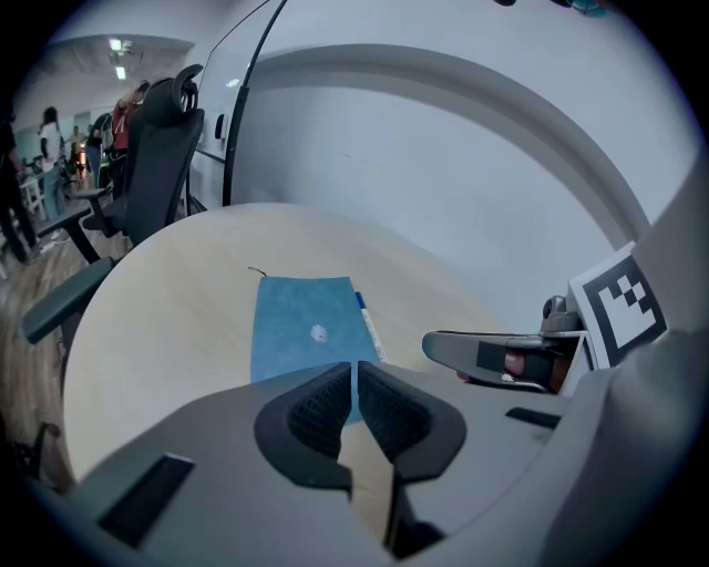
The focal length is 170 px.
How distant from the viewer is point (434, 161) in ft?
1.874

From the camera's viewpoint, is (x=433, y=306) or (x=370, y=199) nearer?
(x=433, y=306)

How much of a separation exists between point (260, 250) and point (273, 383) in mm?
307

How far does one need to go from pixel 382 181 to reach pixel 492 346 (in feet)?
2.627

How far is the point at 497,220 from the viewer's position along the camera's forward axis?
54.2cm

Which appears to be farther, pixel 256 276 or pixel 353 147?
pixel 353 147

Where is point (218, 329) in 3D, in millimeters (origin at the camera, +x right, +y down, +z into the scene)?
(-168, 58, 167)

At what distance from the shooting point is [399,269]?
46.8 cm

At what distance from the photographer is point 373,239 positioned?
59.2 centimetres

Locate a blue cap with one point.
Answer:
[360, 300]

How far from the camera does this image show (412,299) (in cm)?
37.1

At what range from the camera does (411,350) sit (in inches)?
9.98

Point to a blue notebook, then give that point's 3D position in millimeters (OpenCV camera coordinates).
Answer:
(301,327), at (-71, 59, 207)

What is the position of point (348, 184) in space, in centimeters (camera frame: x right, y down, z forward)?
(-4.1, -50.1, 78.5)

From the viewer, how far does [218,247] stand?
27.3 centimetres

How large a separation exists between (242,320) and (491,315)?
2.248 feet

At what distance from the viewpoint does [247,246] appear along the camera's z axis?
12.14 inches

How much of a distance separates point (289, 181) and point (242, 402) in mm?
1182

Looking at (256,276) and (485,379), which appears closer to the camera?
(485,379)
